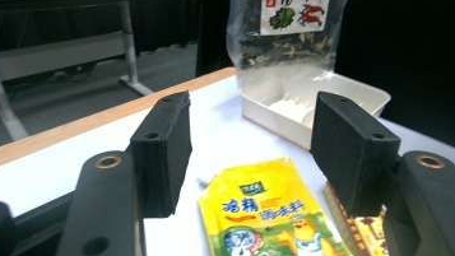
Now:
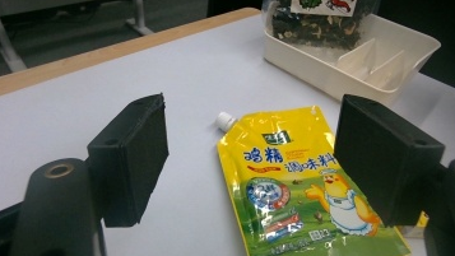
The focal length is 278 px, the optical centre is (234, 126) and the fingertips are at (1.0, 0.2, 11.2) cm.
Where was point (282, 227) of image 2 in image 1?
out of view
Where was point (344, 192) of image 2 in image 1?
[311, 236]
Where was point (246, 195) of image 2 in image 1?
[224, 243]
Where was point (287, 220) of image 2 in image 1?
out of view
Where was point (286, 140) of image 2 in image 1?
[260, 190]
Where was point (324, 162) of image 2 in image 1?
[294, 208]
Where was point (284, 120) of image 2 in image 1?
[260, 171]
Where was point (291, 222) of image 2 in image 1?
out of view
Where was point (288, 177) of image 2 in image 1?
[262, 225]
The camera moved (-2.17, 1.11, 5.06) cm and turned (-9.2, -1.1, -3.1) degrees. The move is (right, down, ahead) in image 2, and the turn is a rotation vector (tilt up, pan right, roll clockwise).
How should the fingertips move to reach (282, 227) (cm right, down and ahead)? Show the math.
Same point in image 1: out of view, so can't triangulate
Estimated depth: about 23.7 cm
Right of the camera = (x - centre x) * depth / focal length = (282 - 234) * 23.7 / 278 = 4.1 cm
Down from the camera = (y - centre y) * depth / focal length = (227 - 126) * 23.7 / 278 = 8.6 cm
From the fingertips = (right, down, depth) - fingertips = (4.1, 8.6, 23.7) - (1.0, 0.2, 11.2) = (3.1, 8.4, 12.5) cm
Between the fingers? no
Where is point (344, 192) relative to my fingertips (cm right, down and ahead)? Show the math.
Same point in image 1: (311, 236)
Lens distortion: small
With the camera's turn undone = (311, 236) rotated by (9.2, 1.1, 3.1) degrees = (308, 191)
Disparity in x = 308 - 344 = -36 px
Pixels from centre = 308 - 234 = 74 px
Depth = (focal length * move right - pixels from centre * move ahead) / disparity = (278 * (-2.17) - 74 * 5.06) / (-36) = (-603.26 - 374.44) / (-36) = -977.7 / (-36) = 27.2 cm
Right of the camera = (x - centre x) * depth / focal length = (344 - 234) * 27.2 / 278 = 10.8 cm
Down from the camera = (y - centre y) * depth / focal length = (192 - 126) * 27.2 / 278 = 6.5 cm
From the fingertips = (right, down, depth) - fingertips = (10.8, 6.5, 27.2) - (1.0, 0.2, 11.2) = (9.8, 6.3, 16.0) cm
Between the fingers? no
